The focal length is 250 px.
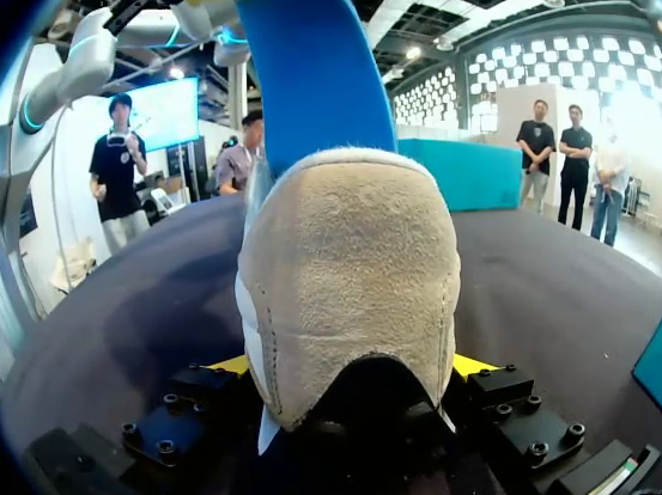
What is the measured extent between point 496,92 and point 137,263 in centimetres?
643.1

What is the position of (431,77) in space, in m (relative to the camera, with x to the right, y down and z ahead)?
(2.586, -4.720, 5.316)

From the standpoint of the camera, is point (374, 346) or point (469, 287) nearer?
point (374, 346)

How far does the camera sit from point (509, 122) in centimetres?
388.7

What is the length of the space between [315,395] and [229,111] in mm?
6483

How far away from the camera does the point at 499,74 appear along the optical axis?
3.724 meters

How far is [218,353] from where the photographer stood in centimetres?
15.6

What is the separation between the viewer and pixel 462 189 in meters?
0.429

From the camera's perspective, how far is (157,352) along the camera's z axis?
153 millimetres

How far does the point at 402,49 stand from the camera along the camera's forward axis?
4.646m

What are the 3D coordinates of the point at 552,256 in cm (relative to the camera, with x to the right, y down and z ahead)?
(29.4, 0.7, 24.0)

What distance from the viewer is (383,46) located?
15.313ft

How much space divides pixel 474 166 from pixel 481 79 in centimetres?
632.9

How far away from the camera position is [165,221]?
2.107 ft

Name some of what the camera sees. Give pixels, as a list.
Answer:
- blue insole (313, 75)

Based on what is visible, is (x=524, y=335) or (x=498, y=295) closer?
(x=524, y=335)

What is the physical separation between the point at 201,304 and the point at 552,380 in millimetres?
290
